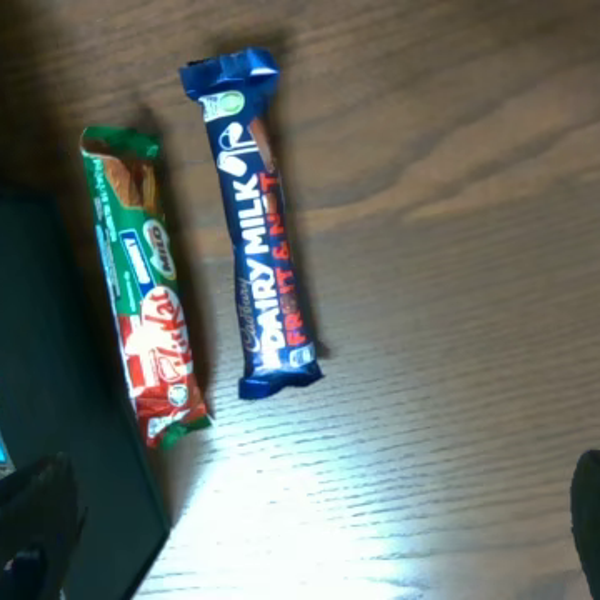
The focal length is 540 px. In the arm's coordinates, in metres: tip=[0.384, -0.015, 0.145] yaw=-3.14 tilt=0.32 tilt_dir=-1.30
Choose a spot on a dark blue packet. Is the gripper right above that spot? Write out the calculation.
Dark blue packet: pixel (229, 82)
Where the gripper would land: (350, 332)
Gap right in the picture: about -0.049 m
Gap up in the picture: about 0.106 m
Picture right, in the arm's axes = (cos(yaw), sin(yaw)) = (cos(-3.14), sin(-3.14)) = (-1.000, -0.002)
Picture up, in the arm's axes = (-sin(yaw), cos(yaw)) = (0.002, -1.000)
Move = gap right * picture right + gap up * picture up = -0.049 * (-1.000, -0.002) + 0.106 * (0.002, -1.000) = (0.049, -0.106) m
Target = tip + move = (0.384, -0.015) + (0.049, -0.106) = (0.433, -0.121) m
Distance to move = sqrt(0.049^2 + (-0.106)^2) = 0.117 m
Lined up (within 0.02 m)? 0.117 >= 0.02, so no
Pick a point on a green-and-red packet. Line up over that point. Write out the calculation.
Green-and-red packet: pixel (120, 152)
Where the gripper would land: (350, 332)
Gap right in the picture: about -0.095 m
Gap up in the picture: about 0.079 m
Picture right, in the arm's axes = (cos(yaw), sin(yaw)) = (cos(-3.14), sin(-3.14)) = (-1.000, -0.002)
Picture up, in the arm's axes = (-sin(yaw), cos(yaw)) = (0.002, -1.000)
Move = gap right * picture right + gap up * picture up = -0.095 * (-1.000, -0.002) + 0.079 * (0.002, -1.000) = (0.095, -0.079) m
Target = tip + move = (0.384, -0.015) + (0.095, -0.079) = (0.479, -0.094) m
Distance to move = sqrt(0.095^2 + (-0.079)^2) = 0.124 m
Lined up before moving (within 0.02 m)? 0.124 >= 0.02, so no
